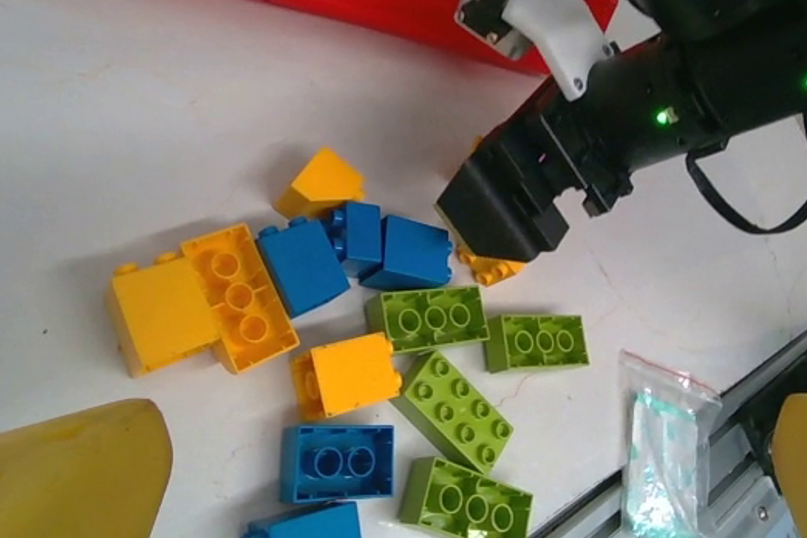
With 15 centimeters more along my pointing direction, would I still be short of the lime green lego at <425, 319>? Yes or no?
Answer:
yes
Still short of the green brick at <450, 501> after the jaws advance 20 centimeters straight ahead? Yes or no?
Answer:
no
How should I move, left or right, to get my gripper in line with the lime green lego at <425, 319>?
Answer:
left
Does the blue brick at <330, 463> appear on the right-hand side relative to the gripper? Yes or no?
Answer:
no
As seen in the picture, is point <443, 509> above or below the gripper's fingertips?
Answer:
below
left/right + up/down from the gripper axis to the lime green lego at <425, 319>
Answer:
left 2.1 centimeters / down 12.3 centimeters
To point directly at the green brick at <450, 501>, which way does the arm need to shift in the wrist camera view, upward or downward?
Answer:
down
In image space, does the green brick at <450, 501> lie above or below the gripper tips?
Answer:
below
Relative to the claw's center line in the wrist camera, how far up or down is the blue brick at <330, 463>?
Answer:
down 15.4 centimeters
